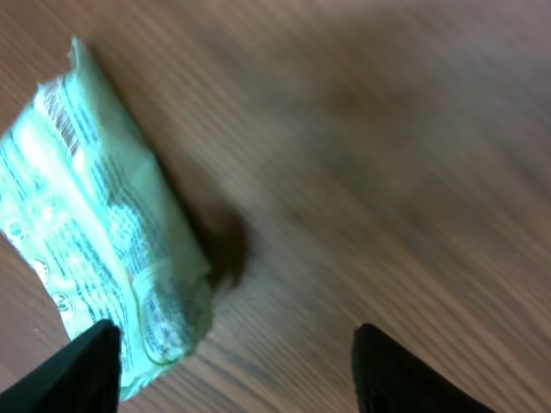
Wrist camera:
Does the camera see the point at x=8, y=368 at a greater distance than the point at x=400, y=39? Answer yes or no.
yes
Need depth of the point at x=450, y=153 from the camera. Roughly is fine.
12 cm
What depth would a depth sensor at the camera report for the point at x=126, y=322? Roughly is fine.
13 cm
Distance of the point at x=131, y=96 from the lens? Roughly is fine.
14 cm
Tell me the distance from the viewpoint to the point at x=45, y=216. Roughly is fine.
13 cm
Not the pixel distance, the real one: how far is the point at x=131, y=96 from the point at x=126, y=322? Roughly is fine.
8 cm
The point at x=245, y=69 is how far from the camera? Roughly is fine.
13 cm
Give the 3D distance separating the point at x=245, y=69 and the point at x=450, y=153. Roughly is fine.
7 cm
